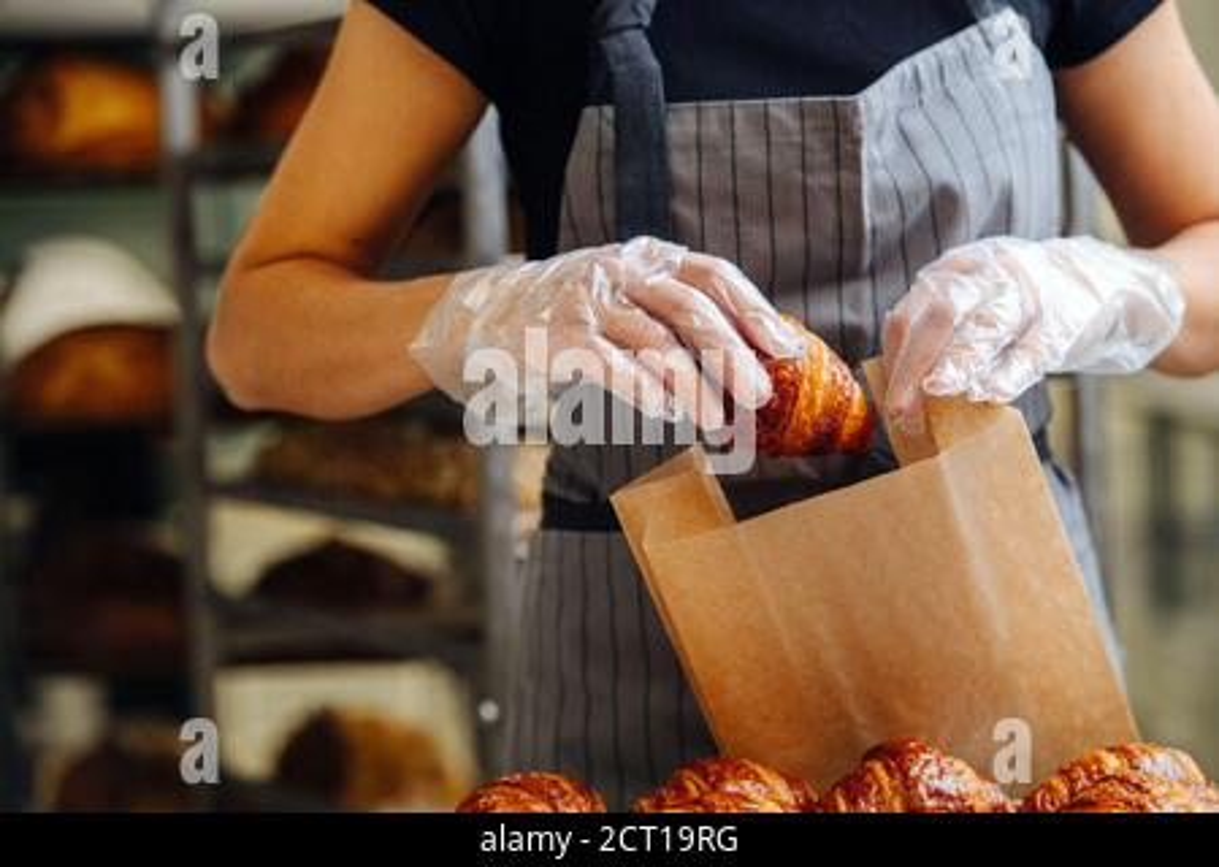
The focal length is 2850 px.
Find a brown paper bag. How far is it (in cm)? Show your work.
Location: (884, 605)
Edges: (646, 578), (1095, 627)
Span in the image = sqrt((1095 - 646)^2 + (627 - 578)^2) = 452 px
True span: about 21.2 cm
Depth = focal length * true span / span in the image = 2850 * 21.2 / 452 = 133.7 cm
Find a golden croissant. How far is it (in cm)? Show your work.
Location: (730, 789)
Edges: (635, 803), (811, 789)
Span in the image = sqrt((811 - 635)^2 + (803 - 789)^2) = 177 px
True span: about 7.8 cm
Depth = focal length * true span / span in the image = 2850 * 7.8 / 177 = 125.6 cm
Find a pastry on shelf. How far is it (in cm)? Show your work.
Location: (372, 464)
Edges: (261, 453), (478, 472)
Span in the image = sqrt((478 - 261)^2 + (472 - 453)^2) = 218 px
True span: about 20.6 cm
Depth = focal length * true span / span in the image = 2850 * 20.6 / 218 = 269.3 cm
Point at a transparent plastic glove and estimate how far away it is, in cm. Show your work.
Location: (613, 329)
Edges: (426, 321), (803, 340)
Span in the image = sqrt((803 - 426)^2 + (340 - 321)^2) = 377 px
True span: about 17.8 cm
Depth = focal length * true span / span in the image = 2850 * 17.8 / 377 = 134.6 cm
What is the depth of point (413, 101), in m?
1.566
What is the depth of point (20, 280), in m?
3.401
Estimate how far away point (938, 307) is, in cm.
137.0
